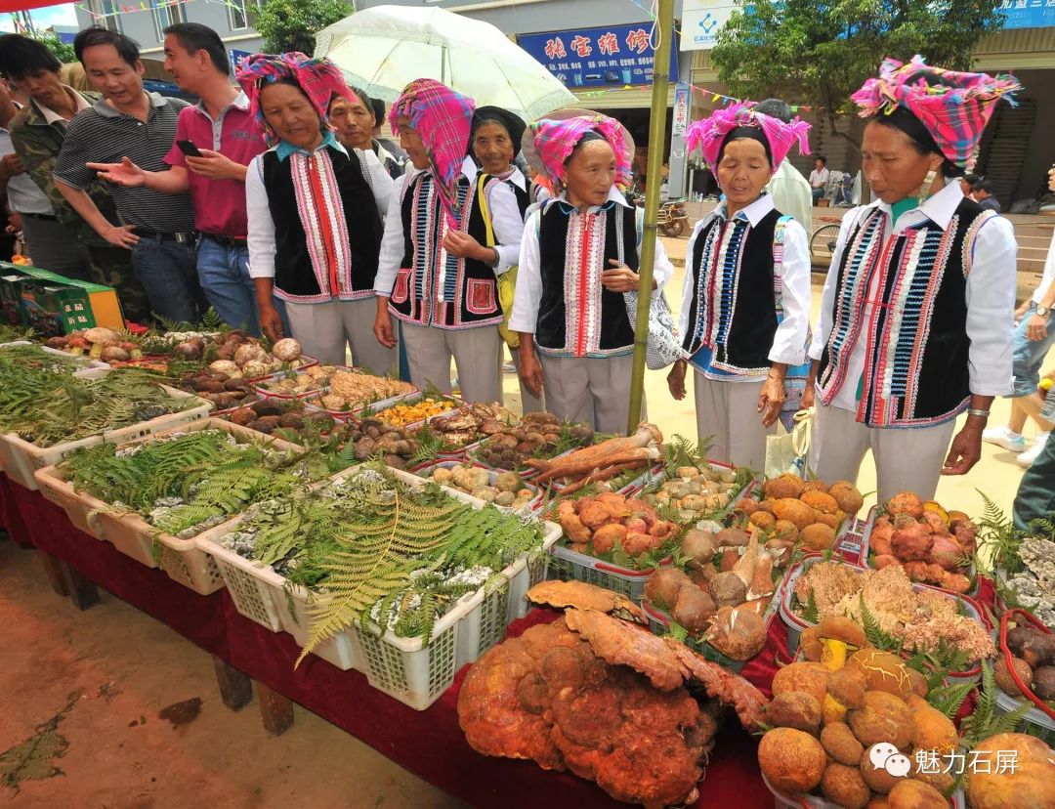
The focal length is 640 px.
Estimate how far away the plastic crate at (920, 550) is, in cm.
171.1
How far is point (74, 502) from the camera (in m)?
2.06
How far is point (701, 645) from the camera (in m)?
1.46
